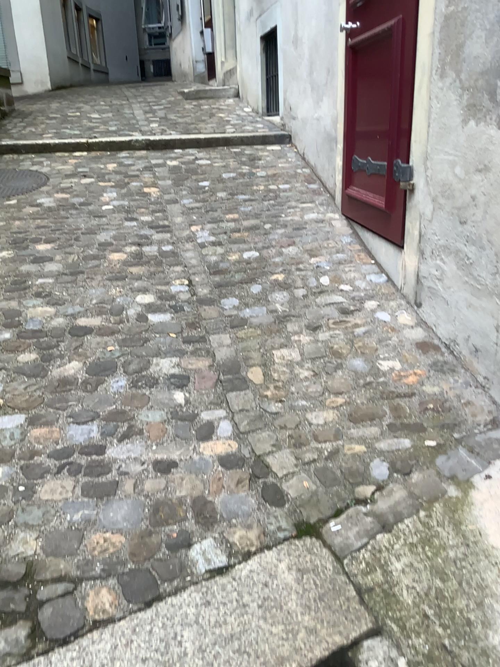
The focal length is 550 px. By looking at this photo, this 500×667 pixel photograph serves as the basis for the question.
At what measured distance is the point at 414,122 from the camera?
2143mm

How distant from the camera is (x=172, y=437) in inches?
68.5

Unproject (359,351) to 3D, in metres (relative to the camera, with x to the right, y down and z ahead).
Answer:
(0.41, 0.10, 2.06)

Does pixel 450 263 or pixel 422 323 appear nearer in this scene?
pixel 450 263

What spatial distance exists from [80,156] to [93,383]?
291cm

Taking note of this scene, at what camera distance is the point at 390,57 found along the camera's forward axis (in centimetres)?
232

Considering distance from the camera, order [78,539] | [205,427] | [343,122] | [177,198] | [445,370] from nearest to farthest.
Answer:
[78,539]
[205,427]
[445,370]
[343,122]
[177,198]

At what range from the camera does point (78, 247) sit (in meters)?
2.89

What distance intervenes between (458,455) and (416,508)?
24 centimetres

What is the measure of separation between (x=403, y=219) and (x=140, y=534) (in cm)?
164

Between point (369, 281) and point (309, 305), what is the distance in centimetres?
34

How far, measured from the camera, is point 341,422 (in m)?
1.77

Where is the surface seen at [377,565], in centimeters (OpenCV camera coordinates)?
(31, 58, 135)

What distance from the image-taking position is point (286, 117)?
4738 millimetres

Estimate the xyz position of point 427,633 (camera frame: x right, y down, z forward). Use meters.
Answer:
(0.39, 0.67, 1.21)

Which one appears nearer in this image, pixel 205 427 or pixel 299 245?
pixel 205 427

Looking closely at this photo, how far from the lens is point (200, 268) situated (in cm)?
270

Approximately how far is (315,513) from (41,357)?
118 centimetres

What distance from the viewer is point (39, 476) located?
5.17 feet

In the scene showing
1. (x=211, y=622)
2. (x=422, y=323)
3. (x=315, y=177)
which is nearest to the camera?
(x=211, y=622)

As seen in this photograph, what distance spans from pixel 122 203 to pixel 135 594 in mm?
2640

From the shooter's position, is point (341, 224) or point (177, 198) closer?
point (341, 224)

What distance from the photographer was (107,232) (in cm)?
307
